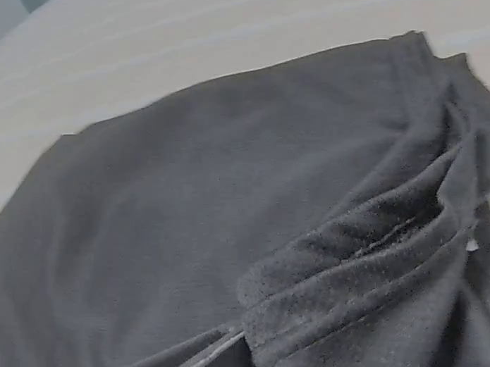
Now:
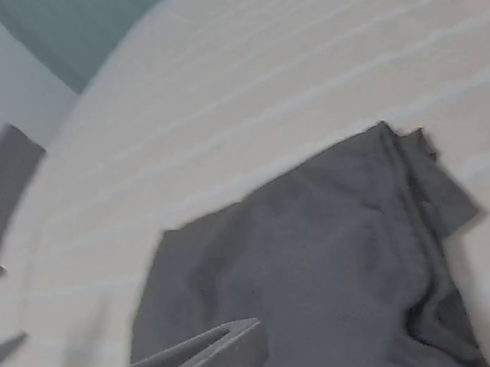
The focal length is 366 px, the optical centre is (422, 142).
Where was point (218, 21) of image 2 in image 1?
out of view
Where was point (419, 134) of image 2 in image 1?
[462, 58]
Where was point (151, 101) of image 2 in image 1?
[106, 13]
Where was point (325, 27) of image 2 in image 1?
out of view
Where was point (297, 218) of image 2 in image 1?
[260, 126]
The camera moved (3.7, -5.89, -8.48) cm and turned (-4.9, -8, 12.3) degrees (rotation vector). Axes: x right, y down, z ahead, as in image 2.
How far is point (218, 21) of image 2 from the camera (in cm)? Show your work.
Match in image 1: out of view, so can't triangulate
Depth by eye ~ 66.1 cm
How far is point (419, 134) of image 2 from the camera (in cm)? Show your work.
Match in image 1: (462, 58)
Lens distortion: small
With the camera's turn undone = (462, 58) rotated by (4.9, 8, -12.3) degrees = (493, 10)
Parallax in y = 10 - 134 = -124 px
Pixels from centre = 10 - 142 = -132 px
Depth = (focal length * move down - pixels from centre * move ahead) / parallax = (366 * (-5.89) - (-132) * (-8.48)) / (-124) = (-2155.74 - 1119.36) / (-124) = -3275.1 / (-124) = 26.4 cm
